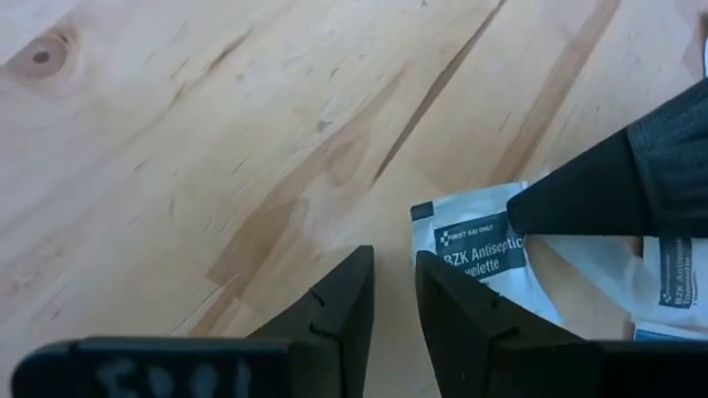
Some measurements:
Depth check: is the spot at (x=42, y=33) in front of the spot at (x=528, y=212) from the camera's point of view?
yes
Depth check: is the spot at (x=334, y=245) in front of the spot at (x=453, y=334) from the camera's point of view?
no
What's the depth to the spot at (x=91, y=318) (meters)? A rough figure will do. Digits only.
0.08
